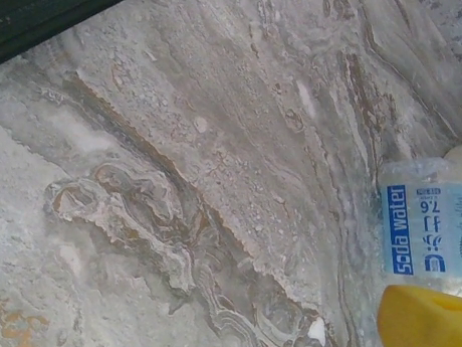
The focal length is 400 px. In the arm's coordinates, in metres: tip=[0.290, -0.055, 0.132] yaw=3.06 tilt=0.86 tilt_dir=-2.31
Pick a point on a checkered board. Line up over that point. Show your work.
Checkered board: pixel (47, 9)
Spot straight below the gripper: (36, 274)
Gap right in the image ≈ -0.015 m, ignoring height (the point only appears right of the landing spot because of the viewpoint)
Gap up in the image ≈ 0.112 m
Image right, in the arm's axes = (cos(yaw), sin(yaw)) = (cos(3.06), sin(3.06)) = (-0.997, 0.082)
Image up, in the arm's axes = (-sin(yaw), cos(yaw)) = (-0.082, -0.997)
Move = gap right × image right + gap up × image up = -0.015 × (-0.997, 0.082) + 0.112 × (-0.082, -0.997) = (0.006, -0.113) m
Target = tip + move = (0.290, -0.055) + (0.006, -0.113) = (0.296, -0.168) m
Length of the move = √(0.006² + (-0.113)²) = 0.113 m
Lined up before moving (within 0.02 m)? 0.113 ≥ 0.02, so no
